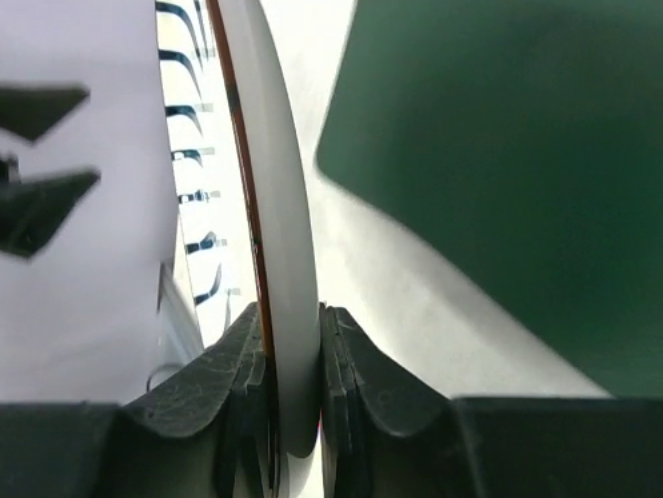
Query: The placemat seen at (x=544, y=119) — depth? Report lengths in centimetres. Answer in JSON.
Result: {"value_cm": 22.1}
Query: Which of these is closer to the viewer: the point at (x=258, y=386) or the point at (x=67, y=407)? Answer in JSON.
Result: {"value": "point at (x=67, y=407)"}
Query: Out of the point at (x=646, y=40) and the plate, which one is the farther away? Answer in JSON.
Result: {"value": "point at (x=646, y=40)"}
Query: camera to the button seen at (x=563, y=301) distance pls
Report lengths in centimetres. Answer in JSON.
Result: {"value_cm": null}
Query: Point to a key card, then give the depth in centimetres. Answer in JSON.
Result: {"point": null, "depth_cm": null}
